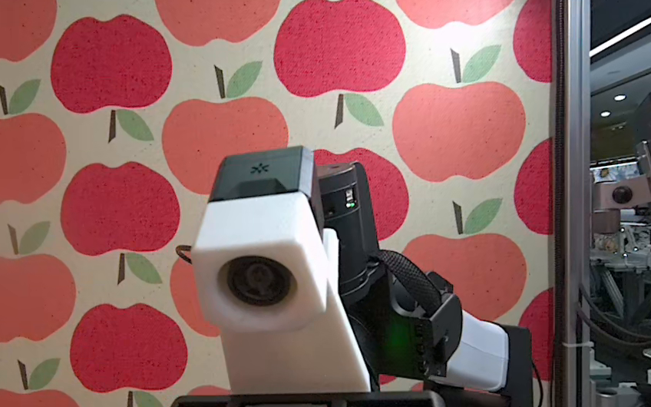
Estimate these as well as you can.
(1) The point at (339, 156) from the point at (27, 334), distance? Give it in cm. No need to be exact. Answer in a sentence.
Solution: Taking depth into account, the point at (339, 156) and the point at (27, 334) are 56 centimetres apart.
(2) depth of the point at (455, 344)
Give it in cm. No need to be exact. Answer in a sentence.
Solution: In camera coordinates, the point at (455, 344) has a depth of 33 centimetres.
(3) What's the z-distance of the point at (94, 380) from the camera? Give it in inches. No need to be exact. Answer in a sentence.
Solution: The z-distance from the camera to the point at (94, 380) is 30 inches.
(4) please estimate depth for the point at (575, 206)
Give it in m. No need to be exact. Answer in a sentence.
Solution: The distance between the lens and the point at (575, 206) is 0.78 metres.
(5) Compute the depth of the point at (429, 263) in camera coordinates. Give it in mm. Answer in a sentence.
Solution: The point at (429, 263) appears at a camera distance of 793 millimetres.
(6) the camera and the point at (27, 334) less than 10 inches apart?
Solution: no
